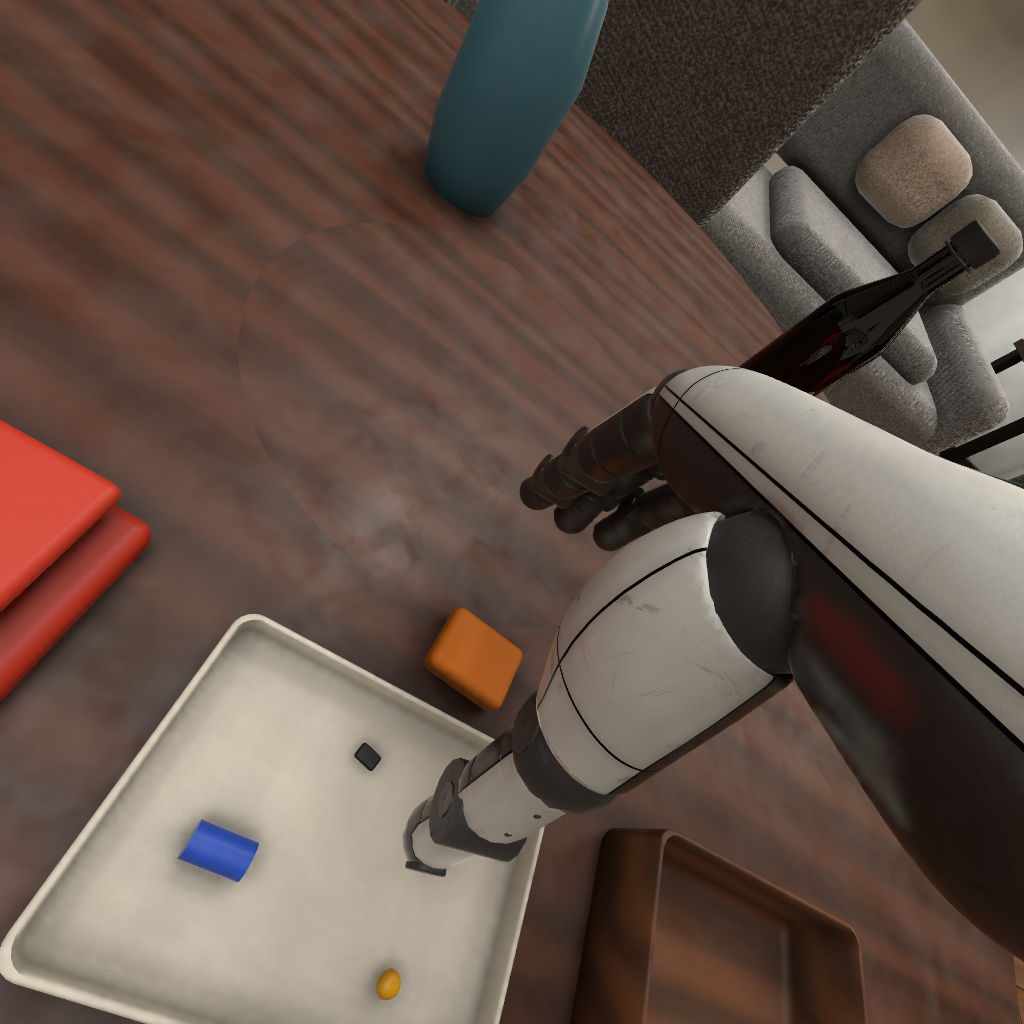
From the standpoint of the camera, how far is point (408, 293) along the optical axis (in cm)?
41.6

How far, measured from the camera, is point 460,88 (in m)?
0.43

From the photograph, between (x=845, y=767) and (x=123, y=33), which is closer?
(x=123, y=33)

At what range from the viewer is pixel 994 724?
61 mm

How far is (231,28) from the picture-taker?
1.447 feet

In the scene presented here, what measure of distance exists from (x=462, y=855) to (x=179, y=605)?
170 mm

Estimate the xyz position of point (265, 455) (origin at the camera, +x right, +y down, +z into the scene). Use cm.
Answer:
(-13.8, -3.2, 29.6)

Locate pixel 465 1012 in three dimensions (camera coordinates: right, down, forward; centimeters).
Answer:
(-2.0, 21.8, 23.1)

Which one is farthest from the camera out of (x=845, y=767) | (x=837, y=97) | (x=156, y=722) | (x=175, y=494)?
(x=837, y=97)

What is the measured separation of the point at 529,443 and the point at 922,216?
7.932 ft

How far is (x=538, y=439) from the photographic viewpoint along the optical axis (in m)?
0.42

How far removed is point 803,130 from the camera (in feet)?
6.42

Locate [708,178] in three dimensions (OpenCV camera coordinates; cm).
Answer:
(32.9, -55.8, 88.5)

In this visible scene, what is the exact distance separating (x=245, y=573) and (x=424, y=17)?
0.74 m

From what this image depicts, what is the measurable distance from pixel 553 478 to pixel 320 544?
137 millimetres

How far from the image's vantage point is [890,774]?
7.2cm

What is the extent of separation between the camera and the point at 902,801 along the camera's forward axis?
7.1 cm

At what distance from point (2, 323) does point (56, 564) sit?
0.444ft

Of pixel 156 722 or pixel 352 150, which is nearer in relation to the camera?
pixel 156 722

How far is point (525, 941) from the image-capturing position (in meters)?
0.26

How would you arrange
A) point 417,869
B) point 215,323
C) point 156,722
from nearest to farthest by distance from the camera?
1. point 417,869
2. point 156,722
3. point 215,323

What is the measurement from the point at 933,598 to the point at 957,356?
2.60m

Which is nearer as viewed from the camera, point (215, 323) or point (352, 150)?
point (215, 323)
